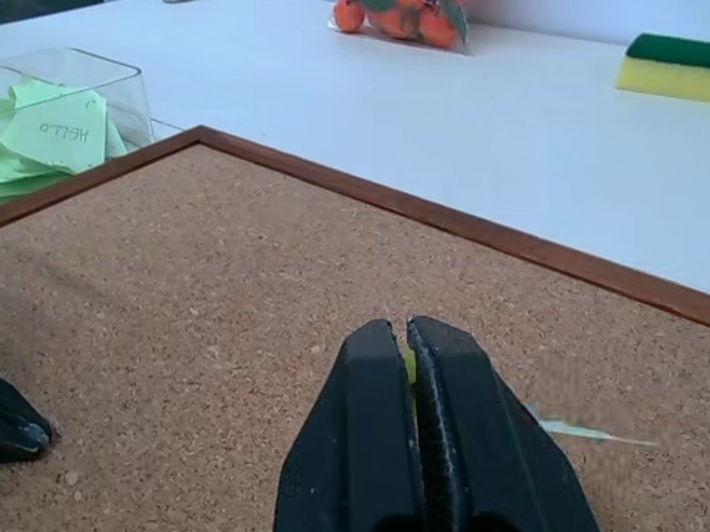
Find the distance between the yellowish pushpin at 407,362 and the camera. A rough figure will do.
The depth is 8 centimeters.
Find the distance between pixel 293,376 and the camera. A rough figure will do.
The depth is 19 centimeters.
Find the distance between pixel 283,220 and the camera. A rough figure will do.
The depth is 28 centimeters.
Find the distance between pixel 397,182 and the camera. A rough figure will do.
The depth is 33 centimeters.
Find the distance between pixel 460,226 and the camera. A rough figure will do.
The depth is 27 centimeters.
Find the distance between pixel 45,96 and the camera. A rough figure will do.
The depth is 36 centimeters.
